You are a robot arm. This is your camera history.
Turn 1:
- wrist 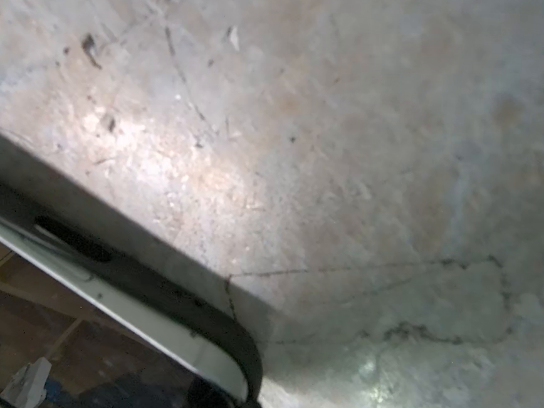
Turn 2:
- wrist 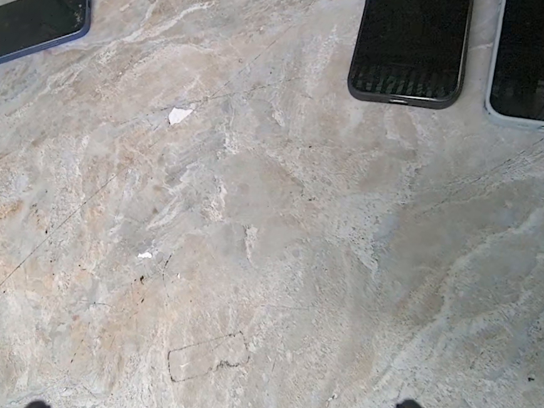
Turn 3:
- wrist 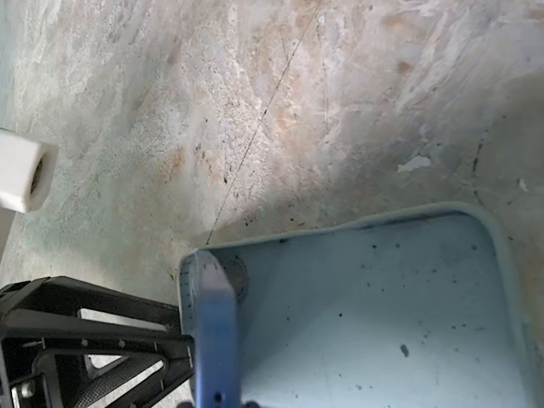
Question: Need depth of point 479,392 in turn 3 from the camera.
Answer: Around 13.9 cm

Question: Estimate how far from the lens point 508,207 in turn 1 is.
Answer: Around 7.6 cm

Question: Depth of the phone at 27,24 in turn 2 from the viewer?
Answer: Around 40.9 cm

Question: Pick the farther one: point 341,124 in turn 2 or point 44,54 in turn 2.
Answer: Point 44,54 in turn 2

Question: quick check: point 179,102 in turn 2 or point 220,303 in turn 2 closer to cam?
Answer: Point 220,303 in turn 2

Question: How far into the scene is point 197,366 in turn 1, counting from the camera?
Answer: Around 8.9 cm

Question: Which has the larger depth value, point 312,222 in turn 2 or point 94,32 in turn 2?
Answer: Point 94,32 in turn 2

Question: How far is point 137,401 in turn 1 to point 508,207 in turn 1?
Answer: Around 9.4 cm

